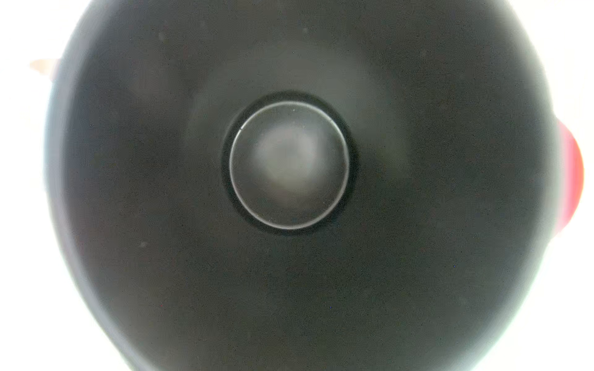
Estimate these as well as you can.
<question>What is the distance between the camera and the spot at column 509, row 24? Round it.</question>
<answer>5 cm</answer>
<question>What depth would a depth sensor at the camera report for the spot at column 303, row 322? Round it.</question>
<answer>7 cm</answer>
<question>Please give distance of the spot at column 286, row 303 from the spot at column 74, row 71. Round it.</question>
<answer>10 cm</answer>
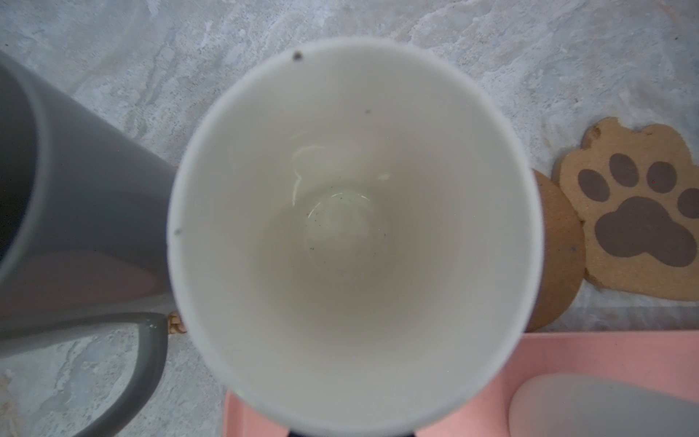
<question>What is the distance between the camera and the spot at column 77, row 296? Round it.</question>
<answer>7 cm</answer>
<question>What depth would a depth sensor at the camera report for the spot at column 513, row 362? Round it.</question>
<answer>16 cm</answer>
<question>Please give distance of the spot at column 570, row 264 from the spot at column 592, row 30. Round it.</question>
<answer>19 cm</answer>
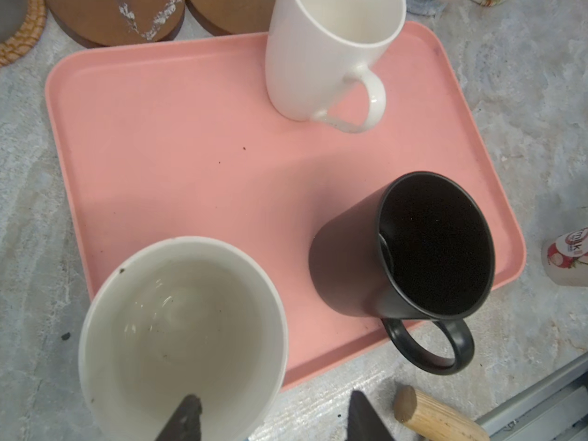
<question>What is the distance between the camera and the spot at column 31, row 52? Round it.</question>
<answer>23 cm</answer>
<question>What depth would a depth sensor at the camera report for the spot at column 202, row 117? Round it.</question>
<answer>26 cm</answer>
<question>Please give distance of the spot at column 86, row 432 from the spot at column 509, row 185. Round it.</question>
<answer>44 cm</answer>
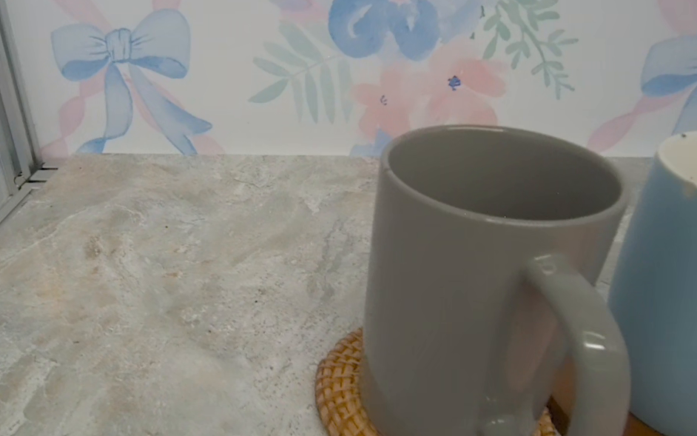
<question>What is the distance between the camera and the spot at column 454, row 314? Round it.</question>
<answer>18 cm</answer>
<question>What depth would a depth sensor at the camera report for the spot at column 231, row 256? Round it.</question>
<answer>35 cm</answer>
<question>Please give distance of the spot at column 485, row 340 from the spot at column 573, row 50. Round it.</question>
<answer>42 cm</answer>
